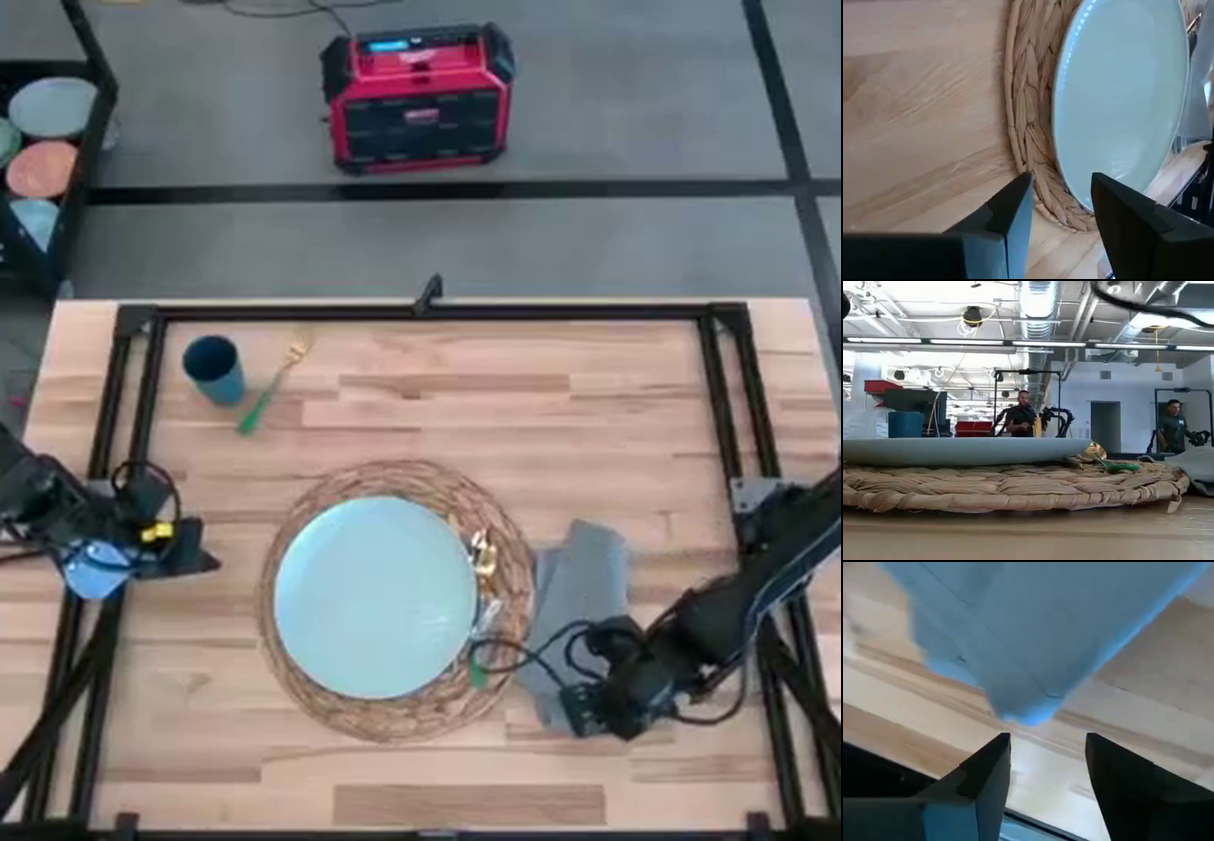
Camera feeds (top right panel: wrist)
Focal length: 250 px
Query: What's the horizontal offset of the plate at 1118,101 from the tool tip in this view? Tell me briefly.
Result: The left/right gap between the gripper fingers and the plate at 1118,101 measures 8 cm right.
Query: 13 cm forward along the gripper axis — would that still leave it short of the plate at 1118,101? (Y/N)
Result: Y
